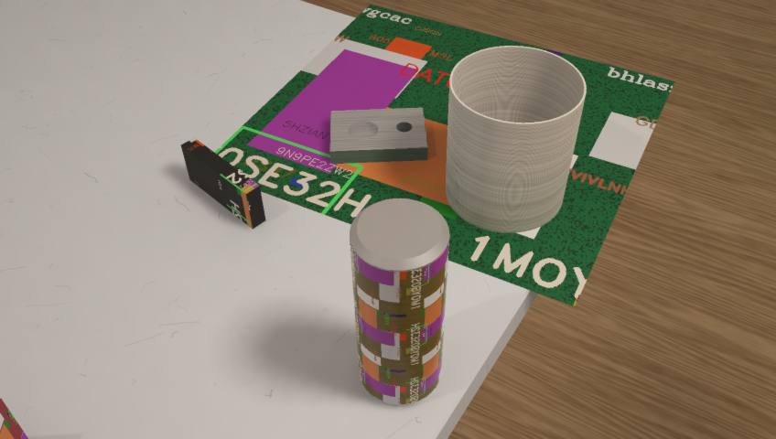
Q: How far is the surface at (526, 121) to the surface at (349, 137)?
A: 15 centimeters.
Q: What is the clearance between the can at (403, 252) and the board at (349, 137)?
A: 18 centimeters.
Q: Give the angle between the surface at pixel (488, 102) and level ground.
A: 89°.
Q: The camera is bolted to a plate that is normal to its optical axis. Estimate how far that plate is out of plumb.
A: 45°.
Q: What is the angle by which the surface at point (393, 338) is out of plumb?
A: 0°.
